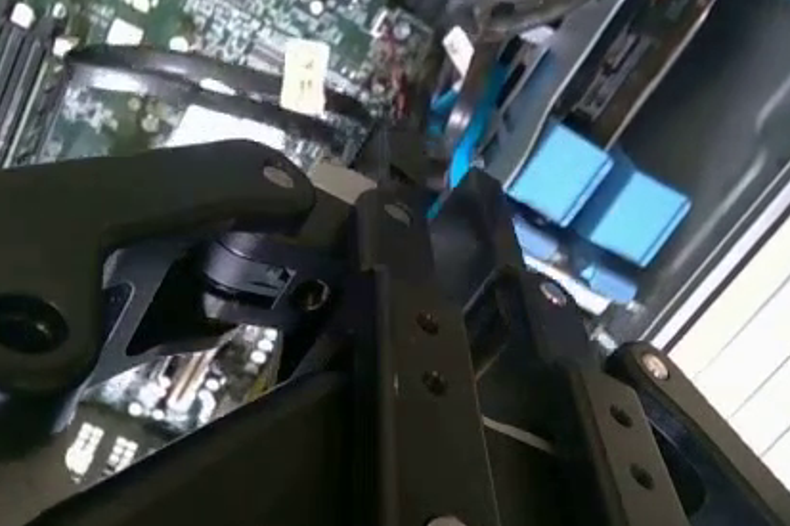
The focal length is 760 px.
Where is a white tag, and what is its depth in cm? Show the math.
Pixel: (303, 92)
Endpoints: (301, 112), (308, 42)
Size in pixels = sqrt((308 - 301)^2 + (112 - 42)^2) = 70 px
True size: about 2.2 cm
Depth = focal length * true size / size in pixels = 760 * 2.2 / 70 = 23.9 cm
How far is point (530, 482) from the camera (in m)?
0.085
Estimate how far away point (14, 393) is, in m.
0.062
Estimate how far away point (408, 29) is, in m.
0.342
